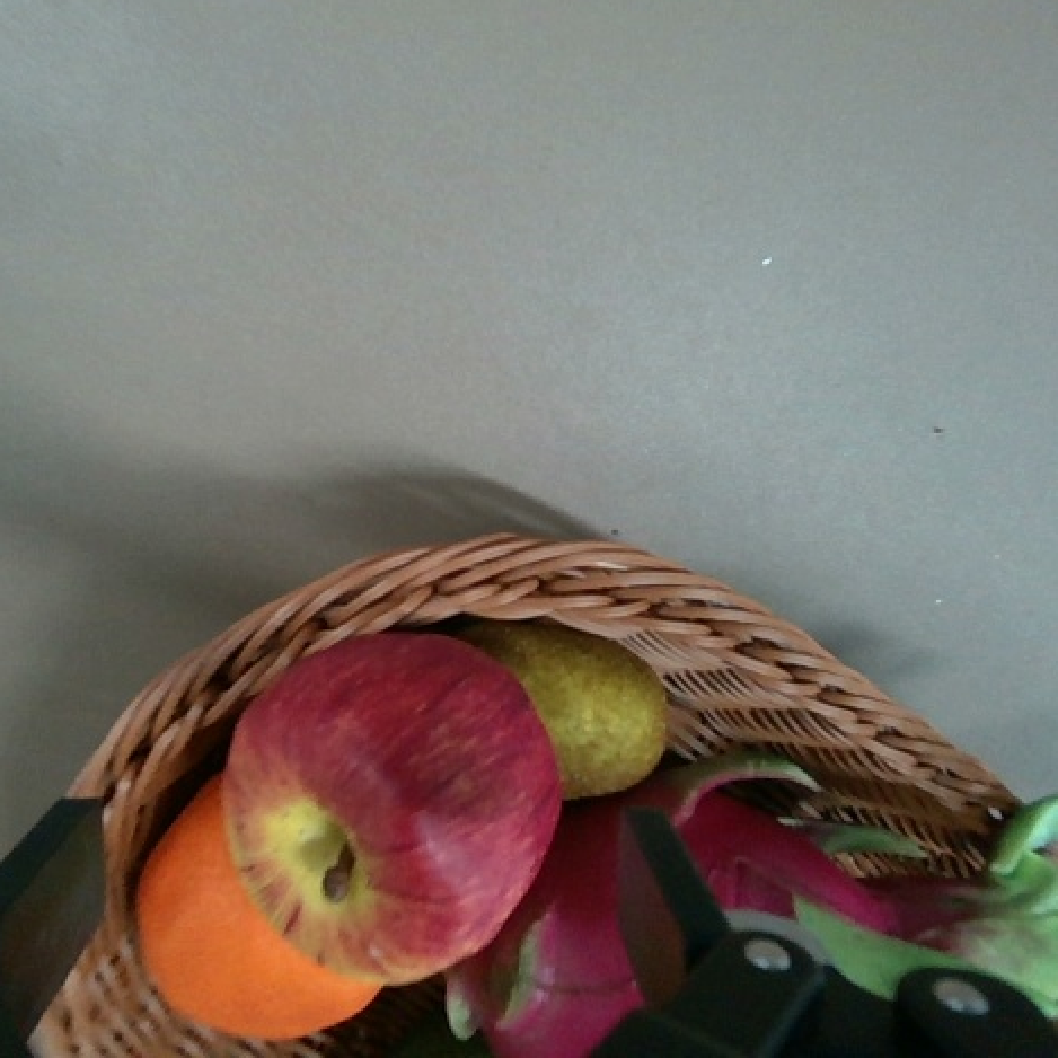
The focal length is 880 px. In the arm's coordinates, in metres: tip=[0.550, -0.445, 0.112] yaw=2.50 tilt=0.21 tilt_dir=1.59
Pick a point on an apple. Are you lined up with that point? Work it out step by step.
Apple: at (393, 786)
Going straight down, the gripper lands at: (362, 852)
Error right in the picture ≈ 0.006 m
Error up in the picture ≈ 0.013 m
Picture right, in the arm's axes = (cos(yaw), sin(yaw)) = (cos(2.50), sin(2.50)) = (-0.801, 0.598)
Picture up, in the arm's axes = (-sin(yaw), cos(yaw)) = (-0.598, -0.801)
Move = error right · picture right + error up · picture up = 0.006 · (-0.801, 0.598) + 0.013 · (-0.598, -0.801) = (-0.013, -0.007) m
Goal = tip + move = (0.550, -0.445) + (-0.013, -0.007) = (0.537, -0.452) m
Distance to move = √((-0.013)² + (-0.007)²) = 0.015 m
Lined up (within 0.02 m)? 0.015 < 0.02, so yes
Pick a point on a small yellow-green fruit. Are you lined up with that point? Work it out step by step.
Small yellow-green fruit: at (598, 698)
Going straight down, the gripper lands at: (362, 852)
Error right in the picture ≈ 0.064 m
Error up in the picture ≈ 0.003 m
Picture right, in the arm's axes = (cos(yaw), sin(yaw)) = (cos(2.50), sin(2.50)) = (-0.801, 0.598)
Picture up, in the arm's axes = (-sin(yaw), cos(yaw)) = (-0.598, -0.801)
Move = error right · picture right + error up · picture up = 0.064 · (-0.801, 0.598) + 0.003 · (-0.598, -0.801) = (-0.053, 0.036) m
Goal = tip + move = (0.550, -0.445) + (-0.053, 0.036) = (0.497, -0.409) m
Distance to move = √((-0.053)² + 0.036²) = 0.064 m
Lined up (within 0.02 m)? 0.064 ≥ 0.02, so no
